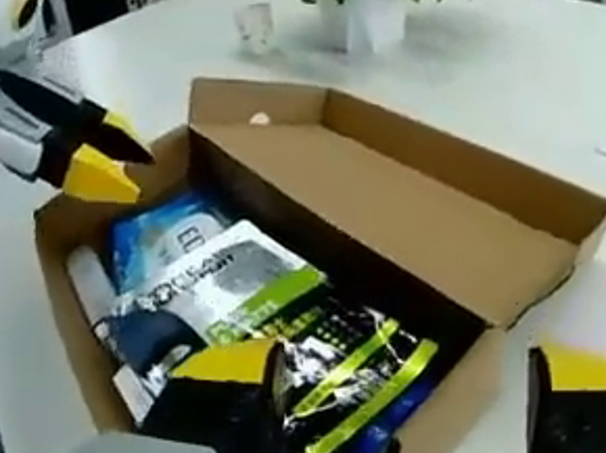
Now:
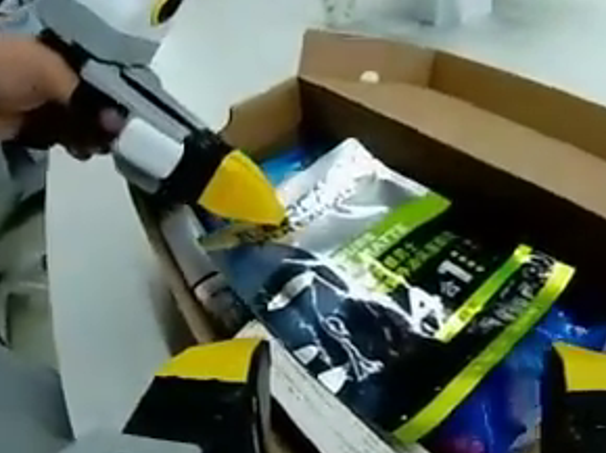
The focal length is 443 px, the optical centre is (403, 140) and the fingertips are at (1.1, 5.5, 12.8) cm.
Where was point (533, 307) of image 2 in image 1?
[389, 386]
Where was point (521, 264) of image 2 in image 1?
[384, 341]
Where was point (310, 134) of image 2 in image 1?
[202, 181]
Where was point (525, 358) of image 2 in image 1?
[375, 432]
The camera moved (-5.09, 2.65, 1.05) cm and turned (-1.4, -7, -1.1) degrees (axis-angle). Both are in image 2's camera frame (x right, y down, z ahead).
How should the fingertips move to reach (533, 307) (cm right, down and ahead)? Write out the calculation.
Match in image 1: (389, 386)
Lens distortion: too large to triangulate
Depth by eye ≈ 16.4 cm
Right of the camera ≈ 5.3 cm
Down from the camera ≈ 6.8 cm
From the fingertips = (right, down, depth) − fingertips = (5.3, 6.8, 16.4) − (1.1, 5.5, 12.8) = (4.2, 1.3, 3.6) cm
Would the fingertips close on that exact spot? no
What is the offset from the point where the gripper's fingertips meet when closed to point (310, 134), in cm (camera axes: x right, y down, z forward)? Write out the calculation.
Match in image 1: (202, 181)
Lens distortion: too large to triangulate
Depth by eye ≈ 34.9 cm
Right of the camera = (x − centre x) × depth / focal length = (310 − 403) × 34.9 / 443 = -7.3 cm
Down from the camera = (y − centre y) × depth / focal length = (134 − 140) × 34.9 / 443 = -0.5 cm
From the fingertips = (right, down, depth) − fingertips = (-7.3, -0.5, 34.9) − (1.1, 5.5, 12.8) = (-8.4, -6.0, 22.1) cm
Would the fingertips close on that exact spot? no
